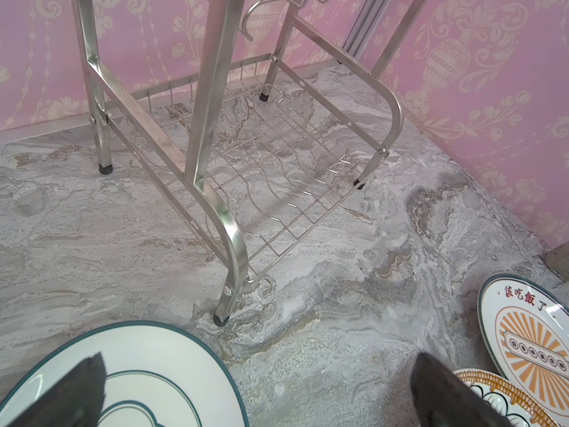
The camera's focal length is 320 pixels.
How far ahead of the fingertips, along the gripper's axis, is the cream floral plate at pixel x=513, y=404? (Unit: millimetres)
Approximately 147 mm.
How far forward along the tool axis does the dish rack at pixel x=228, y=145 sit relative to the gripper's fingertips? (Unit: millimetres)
Approximately 411 mm.
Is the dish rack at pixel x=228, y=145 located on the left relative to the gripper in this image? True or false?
True.
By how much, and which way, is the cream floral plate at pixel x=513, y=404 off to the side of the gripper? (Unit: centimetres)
28.3 cm right.
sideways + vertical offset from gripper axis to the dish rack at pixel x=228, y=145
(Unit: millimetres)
40 mm left, 76 mm down.
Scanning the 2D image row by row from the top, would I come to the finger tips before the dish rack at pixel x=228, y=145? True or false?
False.
